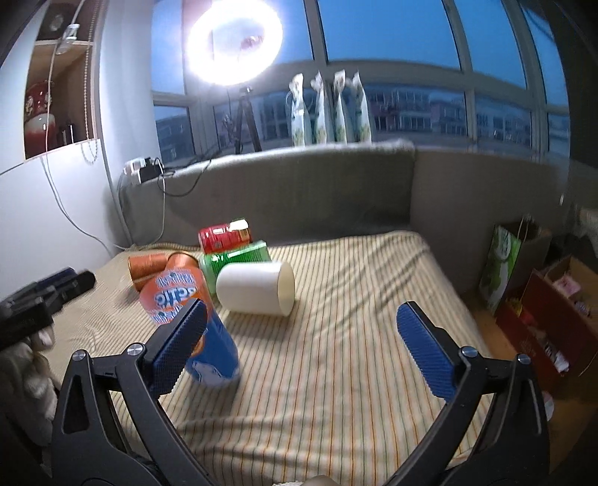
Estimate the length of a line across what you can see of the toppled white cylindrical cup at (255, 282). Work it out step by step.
Physical span ≈ 6.7 cm
Endpoints: (254, 313), (256, 262)
Span in the image = √((256 − 254)² + (313 − 262)²) = 51 px
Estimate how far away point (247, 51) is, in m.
0.509
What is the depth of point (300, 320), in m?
0.287
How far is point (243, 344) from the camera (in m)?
0.256
